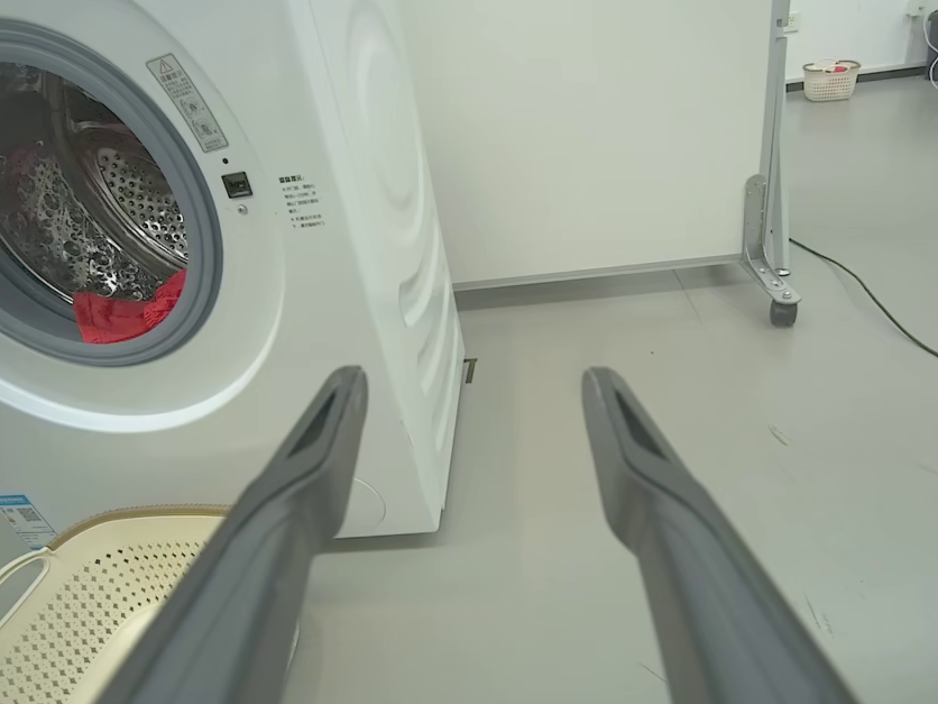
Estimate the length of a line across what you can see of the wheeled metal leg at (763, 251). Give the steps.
Actual span ~ 25.0 cm
Endpoints: (745, 188), (784, 326)
Span in the image = sqrt((784 - 745)**2 + (326 - 188)**2) = 143 px
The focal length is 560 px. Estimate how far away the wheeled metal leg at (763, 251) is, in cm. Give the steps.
Distance = focal length * actual span / span in the image = 560 * 25.0 / 143 = 97.9 cm
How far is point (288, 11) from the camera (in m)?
0.390
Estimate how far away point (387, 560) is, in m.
0.631
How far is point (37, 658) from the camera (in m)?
0.523
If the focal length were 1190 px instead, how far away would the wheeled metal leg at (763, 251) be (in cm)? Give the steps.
Distance = focal length * actual span / span in the image = 1190 * 25.0 / 143 = 208.0 cm
